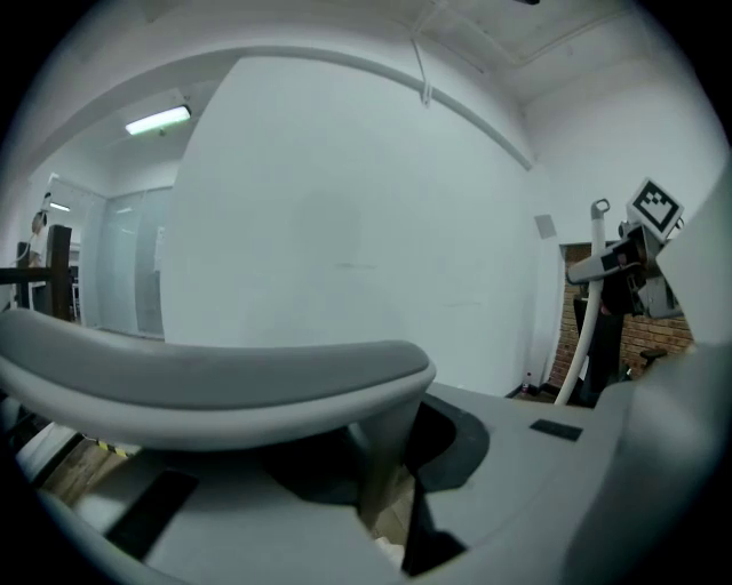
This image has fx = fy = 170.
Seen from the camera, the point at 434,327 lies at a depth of 29.4 inches.
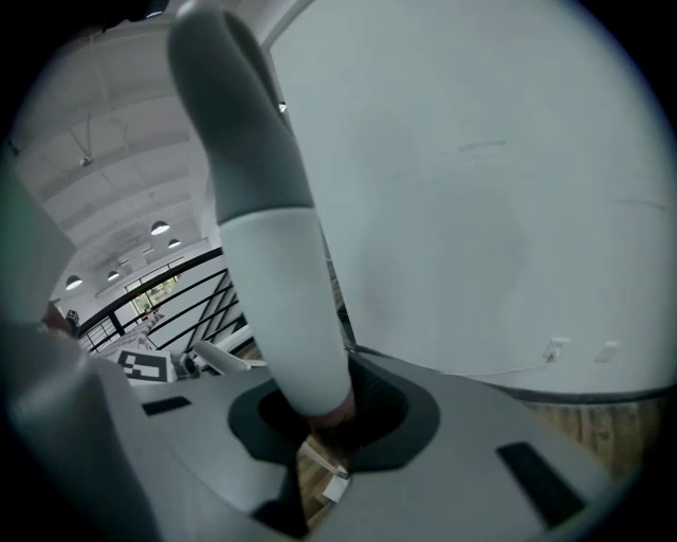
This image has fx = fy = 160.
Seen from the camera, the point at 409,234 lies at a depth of 21.1 inches.
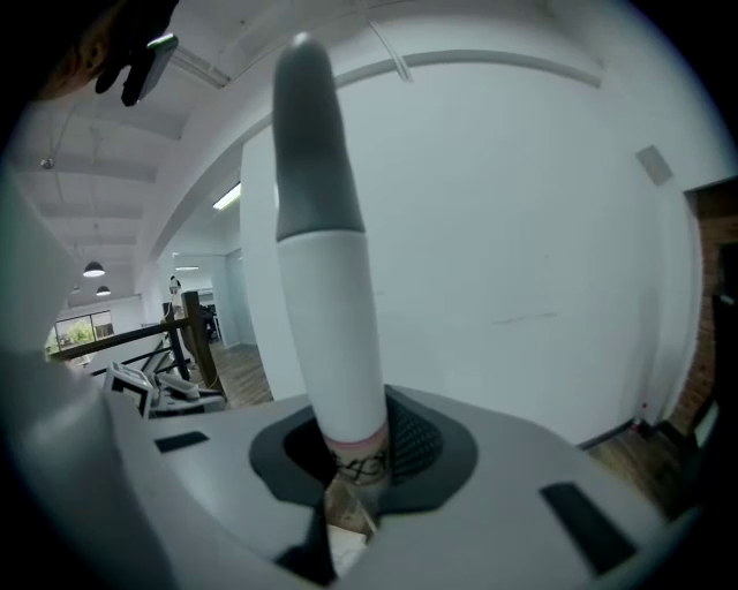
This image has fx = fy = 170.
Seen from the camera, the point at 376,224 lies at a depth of 24.1 inches.
